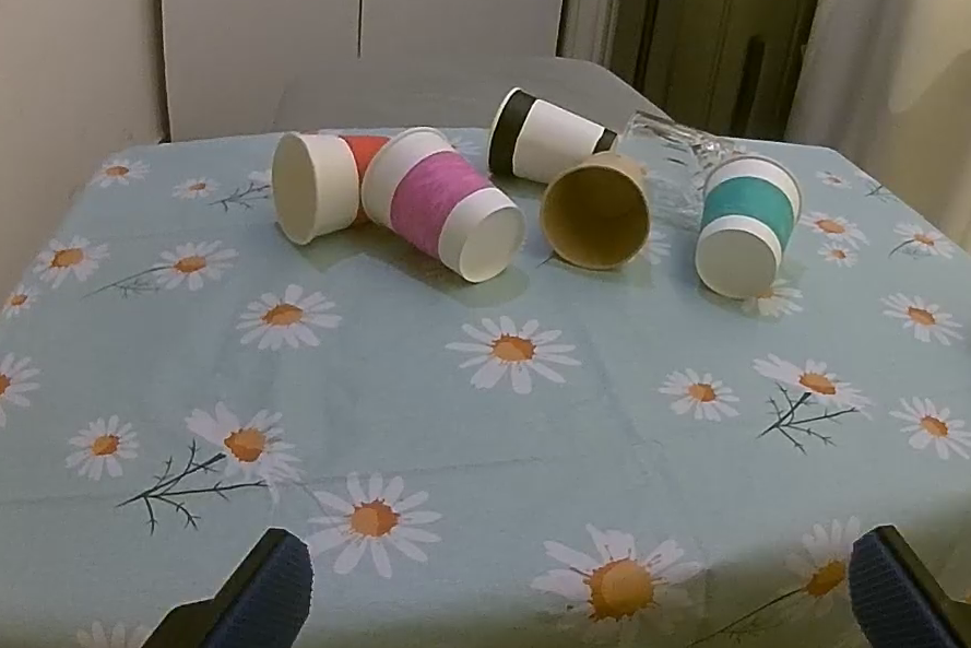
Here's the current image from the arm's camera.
### Compare the depth of the light blue daisy cloth at (578,506) and the pink cup at (419,190); which is closer to the camera?
The light blue daisy cloth.

### will need to grip the pink cup at (419,190), how wide is it
6 cm.

### If I'm looking through this camera, how far away is the teal-banded cup at (747,196)?
43 cm.

### What's the length of the vector from the light blue daisy cloth at (578,506) to the pink cup at (419,190)?
22 cm.

